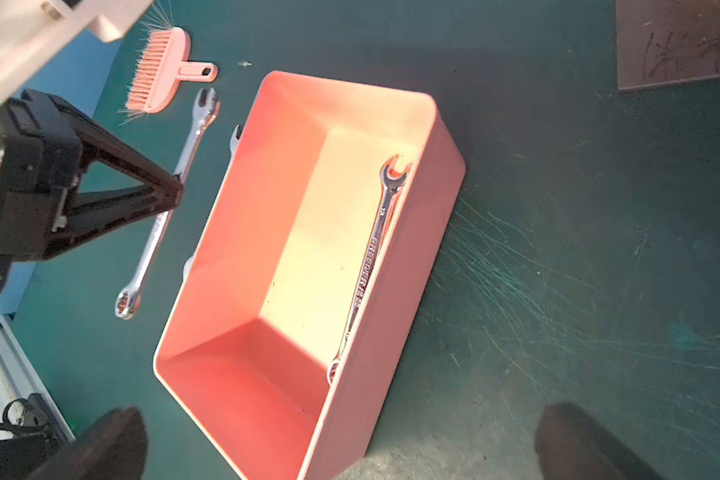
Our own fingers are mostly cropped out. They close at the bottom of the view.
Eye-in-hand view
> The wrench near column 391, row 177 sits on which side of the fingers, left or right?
right
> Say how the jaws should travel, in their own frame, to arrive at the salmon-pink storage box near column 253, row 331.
6.8 centimeters to the left; 17.2 centimeters down; 22.5 centimeters forward
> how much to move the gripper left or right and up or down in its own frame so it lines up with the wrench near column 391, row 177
4.8 centimeters to the right; 4.2 centimeters down
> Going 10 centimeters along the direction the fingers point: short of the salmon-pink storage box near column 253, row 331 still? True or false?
true
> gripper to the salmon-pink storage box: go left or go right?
left
